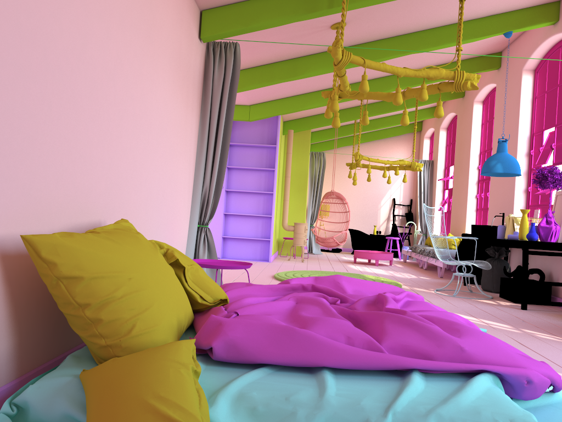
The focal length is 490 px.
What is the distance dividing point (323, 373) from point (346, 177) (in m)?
13.3

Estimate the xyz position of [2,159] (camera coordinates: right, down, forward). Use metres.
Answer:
(-1.11, -0.23, 1.94)

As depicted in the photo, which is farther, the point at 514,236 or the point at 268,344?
the point at 514,236

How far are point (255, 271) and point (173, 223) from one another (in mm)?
3709

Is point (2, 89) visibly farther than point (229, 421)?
Yes

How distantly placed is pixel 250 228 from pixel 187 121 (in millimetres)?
5409

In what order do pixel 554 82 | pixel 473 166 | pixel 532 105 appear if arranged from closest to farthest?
pixel 554 82
pixel 532 105
pixel 473 166

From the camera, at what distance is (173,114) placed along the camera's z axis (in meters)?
4.24

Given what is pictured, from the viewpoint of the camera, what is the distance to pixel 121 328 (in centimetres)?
198

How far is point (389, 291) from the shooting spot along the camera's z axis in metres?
3.61

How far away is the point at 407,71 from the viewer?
4.82 m

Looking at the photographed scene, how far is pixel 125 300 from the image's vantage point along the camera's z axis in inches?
79.9

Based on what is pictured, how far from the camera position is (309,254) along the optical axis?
41.8 ft

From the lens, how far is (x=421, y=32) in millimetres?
6793

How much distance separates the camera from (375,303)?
9.37 feet

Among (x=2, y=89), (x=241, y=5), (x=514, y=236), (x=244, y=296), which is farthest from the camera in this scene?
(x=514, y=236)

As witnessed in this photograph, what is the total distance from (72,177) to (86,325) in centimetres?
88

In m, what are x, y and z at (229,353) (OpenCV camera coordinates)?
(-0.22, 0.59, 2.10)

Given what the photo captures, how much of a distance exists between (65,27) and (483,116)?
30.9ft

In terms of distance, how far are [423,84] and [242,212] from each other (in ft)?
18.6

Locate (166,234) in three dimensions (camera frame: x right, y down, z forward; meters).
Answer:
(-1.00, 0.16, 4.24)

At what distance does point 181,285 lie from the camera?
8.33ft

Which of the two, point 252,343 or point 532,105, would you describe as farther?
point 532,105
